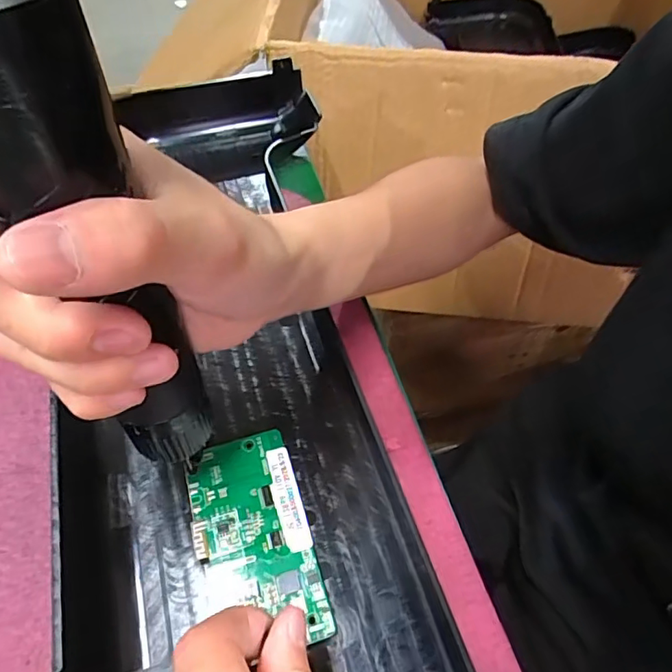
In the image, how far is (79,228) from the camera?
0.391ft

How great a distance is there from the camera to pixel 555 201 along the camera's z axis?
302mm

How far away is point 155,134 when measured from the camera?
40.4cm

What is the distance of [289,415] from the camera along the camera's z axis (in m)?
0.278

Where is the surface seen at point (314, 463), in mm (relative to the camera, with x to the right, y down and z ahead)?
(-11, 63, 262)

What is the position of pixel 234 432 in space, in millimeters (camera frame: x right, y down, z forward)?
(-51, 49, 268)

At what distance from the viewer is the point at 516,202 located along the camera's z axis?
0.321m

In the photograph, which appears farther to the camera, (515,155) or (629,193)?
(515,155)

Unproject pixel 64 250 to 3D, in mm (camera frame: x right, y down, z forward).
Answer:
(-59, -19, 116)

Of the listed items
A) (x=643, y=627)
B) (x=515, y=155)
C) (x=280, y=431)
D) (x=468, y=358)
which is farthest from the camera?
(x=468, y=358)

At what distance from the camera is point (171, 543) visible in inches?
9.36

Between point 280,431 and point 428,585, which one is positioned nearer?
point 428,585

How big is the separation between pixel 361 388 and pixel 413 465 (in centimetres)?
5.1

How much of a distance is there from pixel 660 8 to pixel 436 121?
605 mm

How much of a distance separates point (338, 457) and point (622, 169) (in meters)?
0.210

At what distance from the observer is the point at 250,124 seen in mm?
418

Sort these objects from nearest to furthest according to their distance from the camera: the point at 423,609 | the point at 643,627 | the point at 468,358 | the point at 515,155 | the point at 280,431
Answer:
the point at 423,609 < the point at 280,431 < the point at 515,155 < the point at 643,627 < the point at 468,358

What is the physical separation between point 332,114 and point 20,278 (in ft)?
1.414

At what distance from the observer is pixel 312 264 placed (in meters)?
0.219

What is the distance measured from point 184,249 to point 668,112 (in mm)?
244

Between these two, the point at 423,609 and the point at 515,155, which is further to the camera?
the point at 515,155

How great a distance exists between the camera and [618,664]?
1.180 feet

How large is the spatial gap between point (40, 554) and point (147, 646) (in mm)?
69
